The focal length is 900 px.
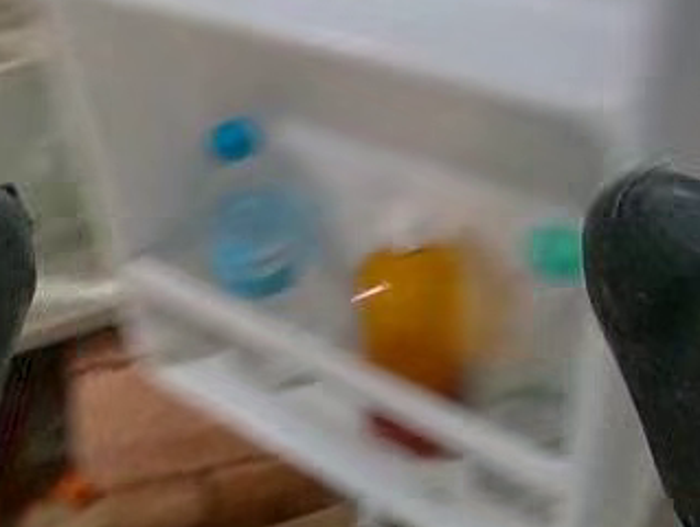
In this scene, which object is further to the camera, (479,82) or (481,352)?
(481,352)

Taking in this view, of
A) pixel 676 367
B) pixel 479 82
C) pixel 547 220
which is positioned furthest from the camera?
pixel 547 220

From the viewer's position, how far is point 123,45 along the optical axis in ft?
1.649

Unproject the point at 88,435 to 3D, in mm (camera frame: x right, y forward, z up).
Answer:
(-235, 790, -155)

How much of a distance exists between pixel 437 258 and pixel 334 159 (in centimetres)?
8.8

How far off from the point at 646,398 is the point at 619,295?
0.011 m

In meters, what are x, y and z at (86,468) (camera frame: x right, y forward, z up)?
(-0.236, 0.788, -0.184)

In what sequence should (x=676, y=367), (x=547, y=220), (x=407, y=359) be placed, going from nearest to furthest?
(x=676, y=367) < (x=547, y=220) < (x=407, y=359)

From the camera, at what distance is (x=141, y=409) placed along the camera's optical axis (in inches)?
31.84

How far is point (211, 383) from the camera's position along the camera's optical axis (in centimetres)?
65.5

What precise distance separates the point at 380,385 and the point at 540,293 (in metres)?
0.109

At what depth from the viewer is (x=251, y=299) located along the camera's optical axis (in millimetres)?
587

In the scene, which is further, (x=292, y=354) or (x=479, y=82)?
(x=292, y=354)

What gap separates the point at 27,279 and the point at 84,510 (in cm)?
90.0

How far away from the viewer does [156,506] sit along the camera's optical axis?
824mm

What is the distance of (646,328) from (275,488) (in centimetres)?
78.9

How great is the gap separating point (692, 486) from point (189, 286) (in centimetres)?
52.5

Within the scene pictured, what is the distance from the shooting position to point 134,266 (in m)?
0.602

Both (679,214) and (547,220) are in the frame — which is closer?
(679,214)

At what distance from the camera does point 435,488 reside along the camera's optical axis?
1.847ft

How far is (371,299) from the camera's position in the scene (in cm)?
52.2

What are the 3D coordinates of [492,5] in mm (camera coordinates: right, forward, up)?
(60, 366, 108)

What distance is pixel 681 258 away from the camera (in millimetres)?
87
